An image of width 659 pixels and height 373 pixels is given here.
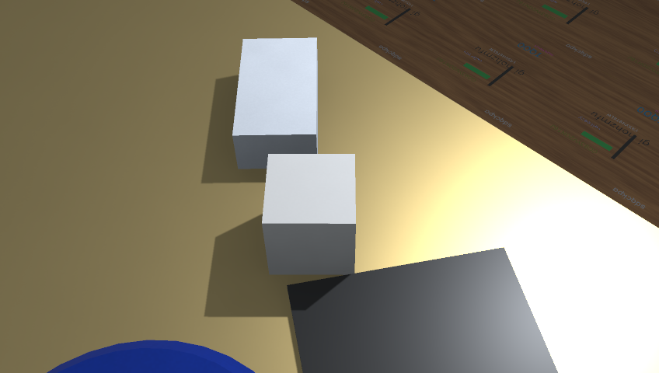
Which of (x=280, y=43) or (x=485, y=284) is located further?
(x=280, y=43)

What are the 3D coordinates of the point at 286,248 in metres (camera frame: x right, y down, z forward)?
(-0.017, 0.024, 0.279)

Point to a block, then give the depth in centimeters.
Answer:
[276,100], 32.8 centimeters

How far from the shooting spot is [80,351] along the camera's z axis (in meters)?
0.272

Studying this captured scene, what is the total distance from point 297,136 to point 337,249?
62 mm

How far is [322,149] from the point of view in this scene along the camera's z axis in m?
0.339

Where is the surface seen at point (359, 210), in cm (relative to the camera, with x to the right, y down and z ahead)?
(1.3, 1.1, 31.5)

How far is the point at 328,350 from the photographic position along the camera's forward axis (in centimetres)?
26.9

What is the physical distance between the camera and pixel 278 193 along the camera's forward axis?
0.276 meters

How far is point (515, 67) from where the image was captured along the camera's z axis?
1360mm

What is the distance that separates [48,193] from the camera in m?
0.323

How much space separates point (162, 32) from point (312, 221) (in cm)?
18.6

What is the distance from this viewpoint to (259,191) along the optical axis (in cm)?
32.2

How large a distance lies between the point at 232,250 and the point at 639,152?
1.083 metres

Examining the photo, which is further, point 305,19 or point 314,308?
point 305,19

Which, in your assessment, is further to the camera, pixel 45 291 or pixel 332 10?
pixel 332 10

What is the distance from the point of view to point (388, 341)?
0.270 metres

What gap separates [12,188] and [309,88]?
145 millimetres
